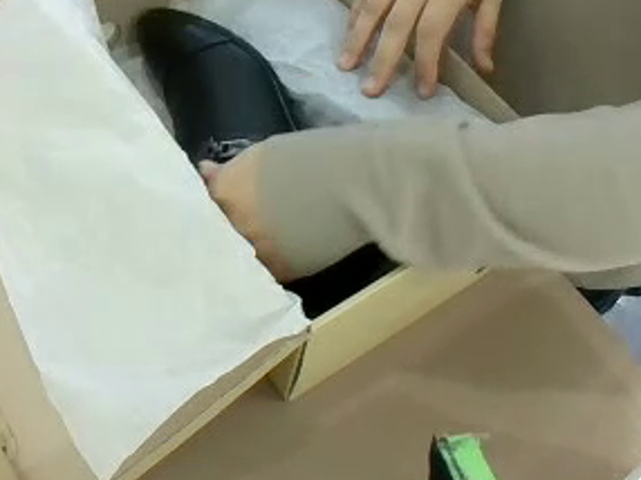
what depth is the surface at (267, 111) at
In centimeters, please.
Around 52.5 centimeters.
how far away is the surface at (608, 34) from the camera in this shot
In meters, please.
Around 0.517 meters.
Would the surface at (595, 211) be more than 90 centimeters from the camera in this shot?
No.
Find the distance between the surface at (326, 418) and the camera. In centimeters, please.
Around 51.8 centimeters.
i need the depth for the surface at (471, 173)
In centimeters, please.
Around 41.2 centimeters.
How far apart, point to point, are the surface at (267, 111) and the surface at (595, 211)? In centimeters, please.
Around 22.4 centimeters.
